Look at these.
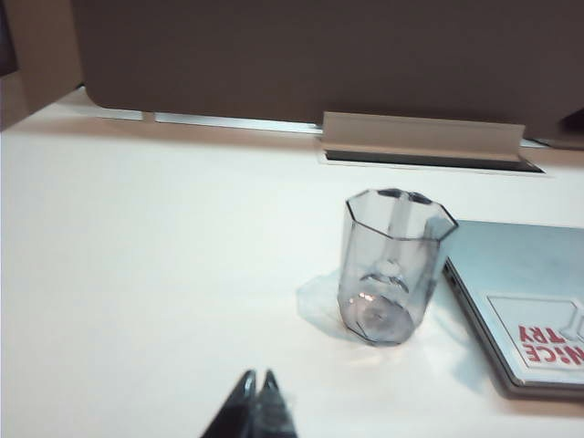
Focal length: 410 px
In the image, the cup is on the right.
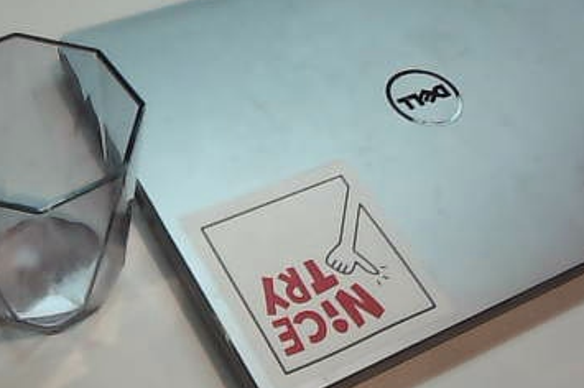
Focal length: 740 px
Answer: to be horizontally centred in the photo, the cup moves right.
